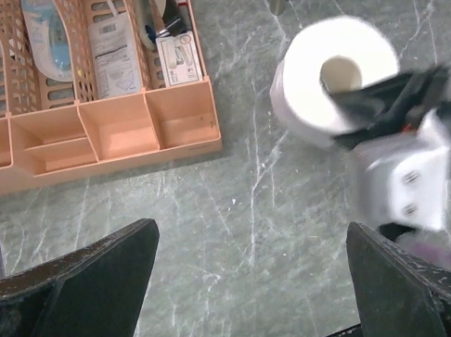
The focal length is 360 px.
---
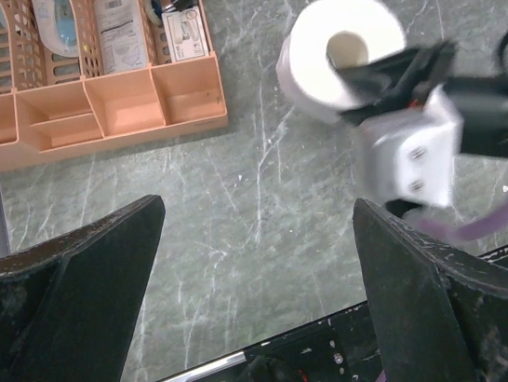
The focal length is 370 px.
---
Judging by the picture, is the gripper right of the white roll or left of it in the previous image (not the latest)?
left
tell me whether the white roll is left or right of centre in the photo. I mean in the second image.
right
